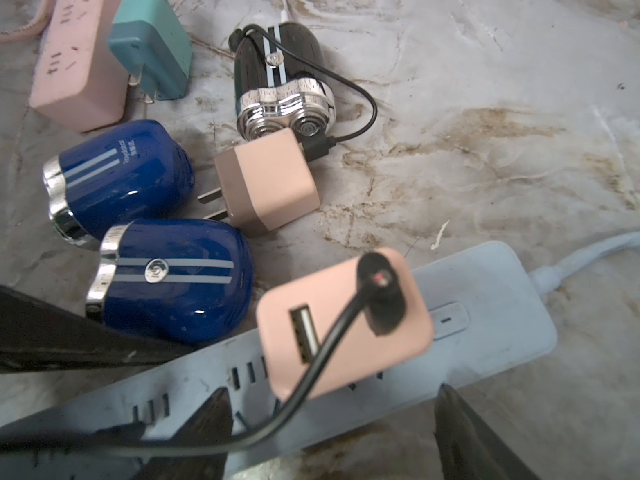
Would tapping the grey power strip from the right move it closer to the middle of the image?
Yes.
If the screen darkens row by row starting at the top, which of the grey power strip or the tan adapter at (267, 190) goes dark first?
The tan adapter.
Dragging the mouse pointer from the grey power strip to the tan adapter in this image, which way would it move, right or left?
Left.
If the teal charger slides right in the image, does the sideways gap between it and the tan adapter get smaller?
Yes.
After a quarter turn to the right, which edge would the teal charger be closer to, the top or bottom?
Top.
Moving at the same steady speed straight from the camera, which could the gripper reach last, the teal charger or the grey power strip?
The teal charger.
